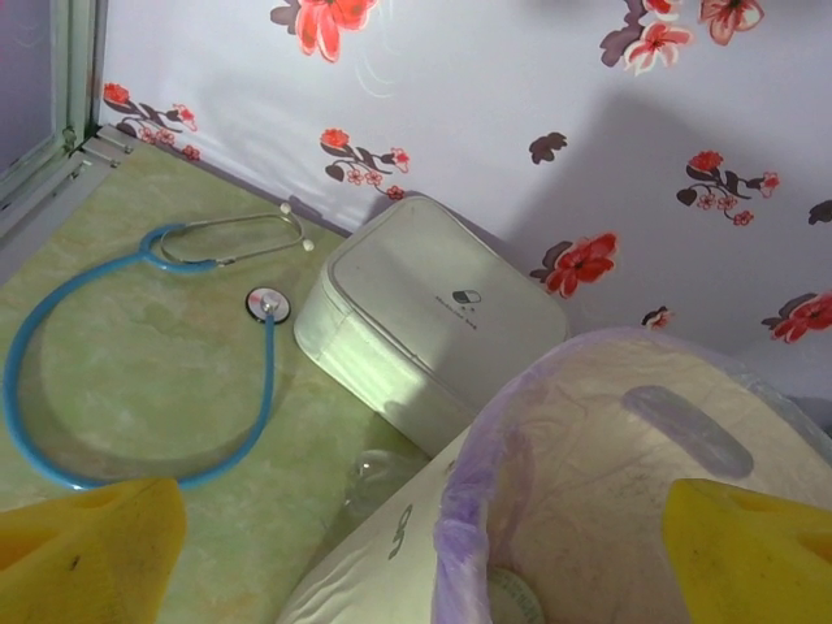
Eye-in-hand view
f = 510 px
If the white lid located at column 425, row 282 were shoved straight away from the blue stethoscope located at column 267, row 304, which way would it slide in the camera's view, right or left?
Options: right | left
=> right
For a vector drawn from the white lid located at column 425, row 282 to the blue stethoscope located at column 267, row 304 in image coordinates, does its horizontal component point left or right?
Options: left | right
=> left
